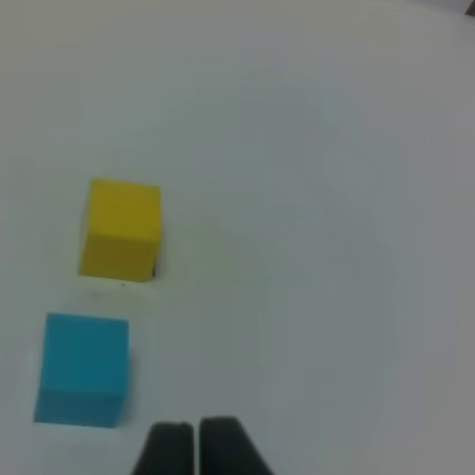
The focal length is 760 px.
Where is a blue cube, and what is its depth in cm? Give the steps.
Position in the image: (84, 360)
Edge pixels: (78, 423), (89, 318)
Span in the image = sqrt((89 - 78)^2 + (423 - 318)^2) = 106 px
Actual span ≈ 5.2 cm
Depth = focal length * actual span / span in the image = 760 * 5.2 / 106 = 37.3 cm
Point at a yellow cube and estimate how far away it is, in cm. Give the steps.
Position in the image: (124, 210)
Edge pixels: (117, 277), (127, 183)
Span in the image = sqrt((127 - 117)^2 + (277 - 183)^2) = 95 px
Actual span ≈ 5.4 cm
Depth = focal length * actual span / span in the image = 760 * 5.4 / 95 = 43.2 cm
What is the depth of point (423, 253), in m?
0.51
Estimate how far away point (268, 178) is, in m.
0.52
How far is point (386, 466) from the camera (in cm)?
40.4
